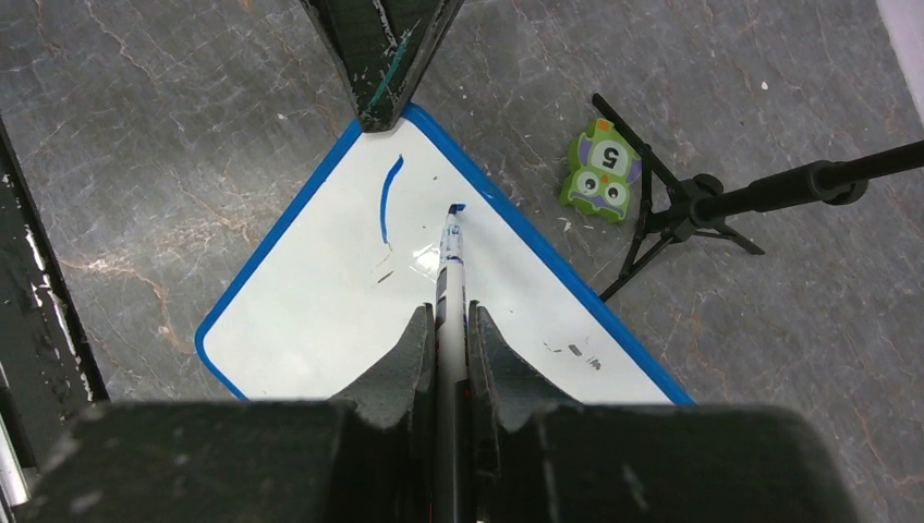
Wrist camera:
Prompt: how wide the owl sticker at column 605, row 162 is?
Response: Best guess: 5.2 centimeters.

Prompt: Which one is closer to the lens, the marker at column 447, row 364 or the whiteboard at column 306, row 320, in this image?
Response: The closer one is the marker.

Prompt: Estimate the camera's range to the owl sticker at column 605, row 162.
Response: I'd estimate 35.0 centimeters.

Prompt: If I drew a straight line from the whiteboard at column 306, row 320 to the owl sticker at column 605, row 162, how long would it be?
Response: About 24.0 centimeters apart.

